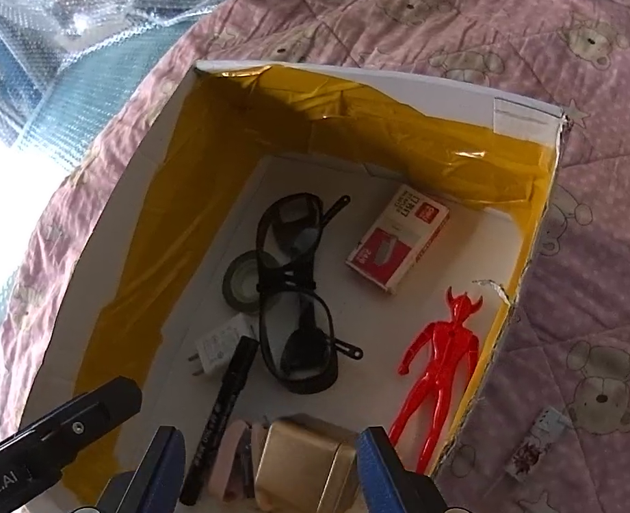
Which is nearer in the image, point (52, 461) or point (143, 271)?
point (52, 461)

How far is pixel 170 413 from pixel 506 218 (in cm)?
27.8

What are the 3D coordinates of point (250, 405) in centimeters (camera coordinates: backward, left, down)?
(-27.5, 4.4, 10.2)

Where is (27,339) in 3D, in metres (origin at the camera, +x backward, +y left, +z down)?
(-0.400, 0.331, 0.085)

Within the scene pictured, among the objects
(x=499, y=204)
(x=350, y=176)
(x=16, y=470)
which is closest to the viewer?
(x=16, y=470)

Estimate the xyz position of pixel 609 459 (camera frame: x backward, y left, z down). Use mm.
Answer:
(-187, -184, 110)

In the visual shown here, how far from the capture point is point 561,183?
26.1 cm

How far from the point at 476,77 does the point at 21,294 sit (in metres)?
0.531

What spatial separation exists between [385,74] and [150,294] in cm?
20.7

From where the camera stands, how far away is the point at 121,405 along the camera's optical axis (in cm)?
16.1

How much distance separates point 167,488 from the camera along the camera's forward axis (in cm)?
8.9

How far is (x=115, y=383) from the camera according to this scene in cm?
16.2

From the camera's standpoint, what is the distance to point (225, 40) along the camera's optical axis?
399mm

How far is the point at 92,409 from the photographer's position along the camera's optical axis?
145mm

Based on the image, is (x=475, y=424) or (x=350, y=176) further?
(x=350, y=176)

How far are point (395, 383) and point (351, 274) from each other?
0.078 metres

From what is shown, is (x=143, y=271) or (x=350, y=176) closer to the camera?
(x=143, y=271)

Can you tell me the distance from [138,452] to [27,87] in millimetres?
812

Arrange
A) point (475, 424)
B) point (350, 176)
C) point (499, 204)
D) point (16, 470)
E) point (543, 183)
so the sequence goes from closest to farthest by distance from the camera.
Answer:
point (16, 470)
point (543, 183)
point (475, 424)
point (499, 204)
point (350, 176)

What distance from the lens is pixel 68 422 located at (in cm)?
13.1

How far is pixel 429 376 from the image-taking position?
236 millimetres

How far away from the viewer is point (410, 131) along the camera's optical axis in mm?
229

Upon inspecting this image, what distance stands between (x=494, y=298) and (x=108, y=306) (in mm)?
245
